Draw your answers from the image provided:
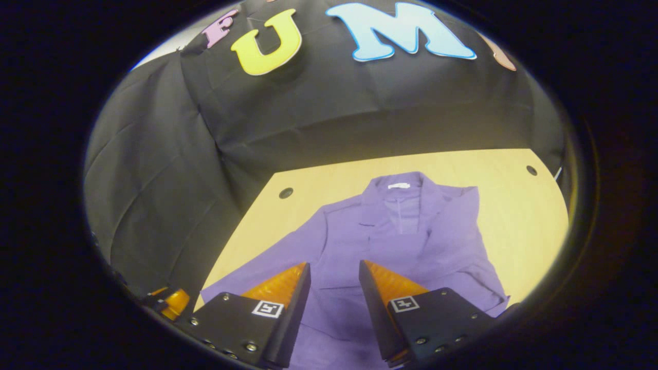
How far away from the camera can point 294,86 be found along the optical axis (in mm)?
433

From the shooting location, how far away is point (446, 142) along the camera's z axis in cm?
42.2

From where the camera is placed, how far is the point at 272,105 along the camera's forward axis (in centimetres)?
50.0

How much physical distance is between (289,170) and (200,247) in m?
0.96

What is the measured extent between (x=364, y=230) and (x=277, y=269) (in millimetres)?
204

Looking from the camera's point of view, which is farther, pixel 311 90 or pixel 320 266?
pixel 311 90

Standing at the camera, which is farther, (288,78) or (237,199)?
(237,199)

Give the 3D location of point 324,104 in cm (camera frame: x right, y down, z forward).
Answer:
(-1.7, -30.6, 45.9)

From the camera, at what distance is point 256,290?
0.09 metres

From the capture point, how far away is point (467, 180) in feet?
1.07

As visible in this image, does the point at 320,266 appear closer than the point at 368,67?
Yes

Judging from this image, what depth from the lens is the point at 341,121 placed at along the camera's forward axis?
48.7 centimetres

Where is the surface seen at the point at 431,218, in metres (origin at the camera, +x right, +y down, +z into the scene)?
(0.195, 0.063, 0.270)

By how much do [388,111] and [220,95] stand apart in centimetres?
68.3

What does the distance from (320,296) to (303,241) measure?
0.15 meters

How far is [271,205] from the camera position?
1.685ft

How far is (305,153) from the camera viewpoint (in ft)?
2.04

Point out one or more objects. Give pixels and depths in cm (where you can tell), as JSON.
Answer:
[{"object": "table", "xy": [519, 205]}, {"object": "garment", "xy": [390, 241], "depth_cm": 28.2}]
